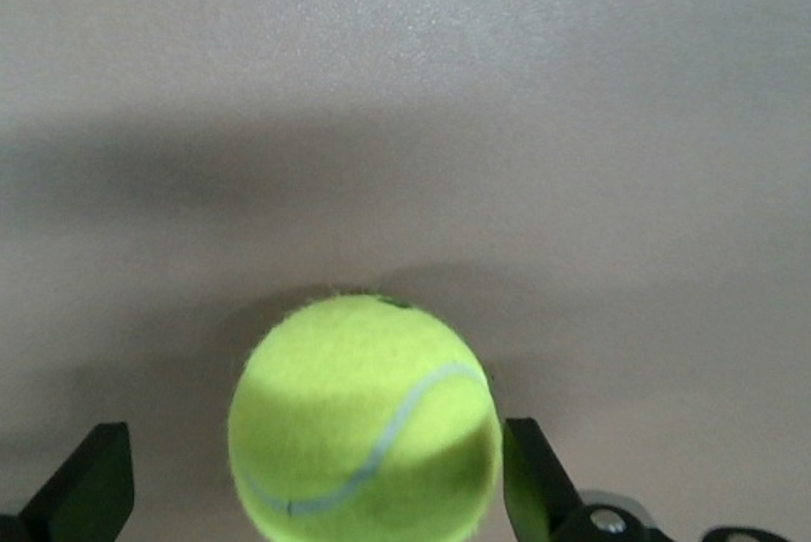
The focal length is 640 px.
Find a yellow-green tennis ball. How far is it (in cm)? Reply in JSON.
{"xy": [365, 433], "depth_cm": 13.4}
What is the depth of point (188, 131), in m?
0.170
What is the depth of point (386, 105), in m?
0.171
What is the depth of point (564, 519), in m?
0.110
